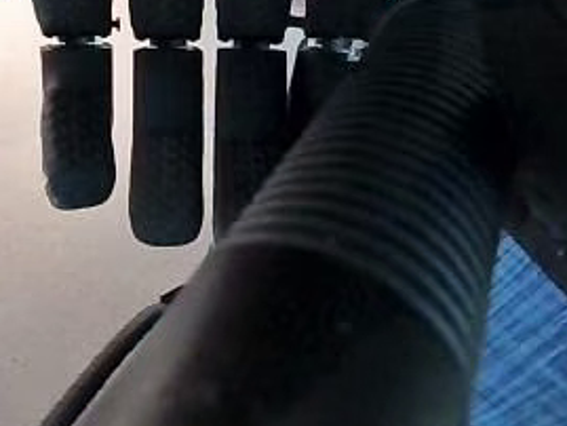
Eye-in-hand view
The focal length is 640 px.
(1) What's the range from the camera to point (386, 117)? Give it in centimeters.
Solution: It's 9.1 centimeters away.
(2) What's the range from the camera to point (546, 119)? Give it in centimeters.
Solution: It's 7.1 centimeters away.
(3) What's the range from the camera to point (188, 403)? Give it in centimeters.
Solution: It's 6.2 centimeters away.
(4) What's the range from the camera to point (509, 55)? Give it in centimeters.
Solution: It's 7.0 centimeters away.
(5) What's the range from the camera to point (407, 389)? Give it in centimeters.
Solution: It's 6.9 centimeters away.
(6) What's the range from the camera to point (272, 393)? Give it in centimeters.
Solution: It's 6.3 centimeters away.
